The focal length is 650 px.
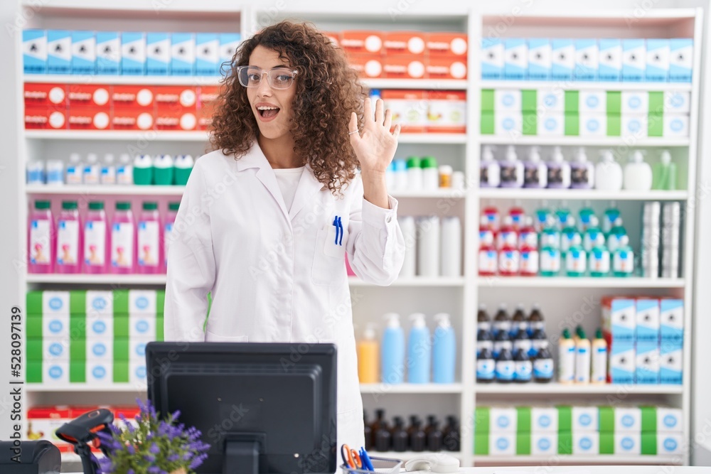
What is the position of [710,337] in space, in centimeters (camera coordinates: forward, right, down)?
(315, 172, 49)

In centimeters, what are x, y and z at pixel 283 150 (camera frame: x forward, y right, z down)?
(182, -20, -24)

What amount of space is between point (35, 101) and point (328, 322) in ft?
6.84

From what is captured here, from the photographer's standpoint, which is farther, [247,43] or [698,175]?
[698,175]

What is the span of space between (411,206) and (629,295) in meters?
1.25

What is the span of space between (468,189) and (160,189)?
1456 millimetres

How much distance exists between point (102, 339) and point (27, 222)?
649 mm

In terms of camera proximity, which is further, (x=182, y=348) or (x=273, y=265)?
(x=273, y=265)

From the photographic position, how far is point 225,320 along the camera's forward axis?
5.73 ft

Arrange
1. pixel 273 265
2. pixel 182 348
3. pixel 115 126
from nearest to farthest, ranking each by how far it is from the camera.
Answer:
pixel 182 348 < pixel 273 265 < pixel 115 126

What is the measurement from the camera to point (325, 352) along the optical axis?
3.76ft

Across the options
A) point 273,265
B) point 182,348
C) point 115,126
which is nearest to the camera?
point 182,348

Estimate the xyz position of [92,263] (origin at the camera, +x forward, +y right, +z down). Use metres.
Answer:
(3.03, -1.22, 0.12)

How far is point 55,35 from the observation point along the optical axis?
3.00 m

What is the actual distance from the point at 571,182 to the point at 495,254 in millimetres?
509

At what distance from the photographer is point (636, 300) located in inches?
125

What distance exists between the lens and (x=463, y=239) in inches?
127

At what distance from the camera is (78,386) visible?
3.01 metres

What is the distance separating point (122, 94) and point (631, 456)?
2985mm

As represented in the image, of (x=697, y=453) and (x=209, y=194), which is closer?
(x=209, y=194)

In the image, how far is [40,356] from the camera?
9.81 feet

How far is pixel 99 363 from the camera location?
3.02 meters

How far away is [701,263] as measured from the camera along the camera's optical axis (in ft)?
10.3
